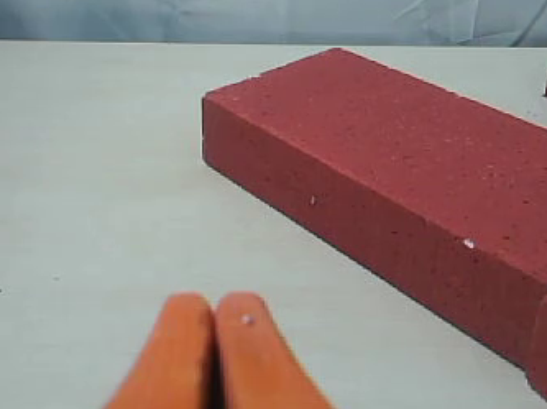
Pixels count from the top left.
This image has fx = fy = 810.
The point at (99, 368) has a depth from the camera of 374 mm.
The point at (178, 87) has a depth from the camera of 619 mm.
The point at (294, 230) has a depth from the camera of 467 mm.
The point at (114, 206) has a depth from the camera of 482 mm.
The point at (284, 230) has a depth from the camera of 466 mm.
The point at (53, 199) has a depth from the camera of 486 mm.
